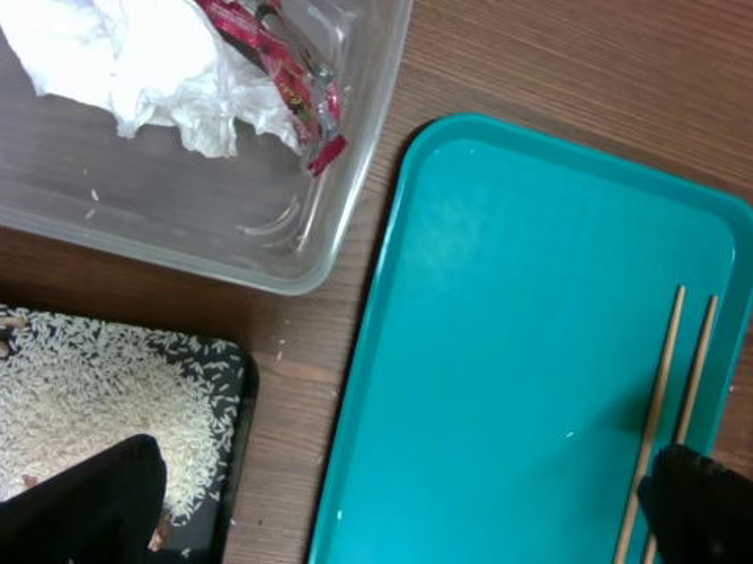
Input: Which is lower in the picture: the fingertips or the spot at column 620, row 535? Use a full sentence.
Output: The spot at column 620, row 535 is lower in the picture.
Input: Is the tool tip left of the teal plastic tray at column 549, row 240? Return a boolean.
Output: true
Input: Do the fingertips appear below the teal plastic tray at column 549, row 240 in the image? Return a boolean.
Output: True.
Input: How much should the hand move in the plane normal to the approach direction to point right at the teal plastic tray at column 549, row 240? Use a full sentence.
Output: Aligning the claw with the teal plastic tray at column 549, row 240 in the gripper's own frame takes 104 mm right and 64 mm down.
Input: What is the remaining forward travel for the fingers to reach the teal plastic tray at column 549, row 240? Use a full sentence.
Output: Counting only the direction the gripper points, the teal plastic tray at column 549, row 240 is ahead of the jaw tips by 281 mm.
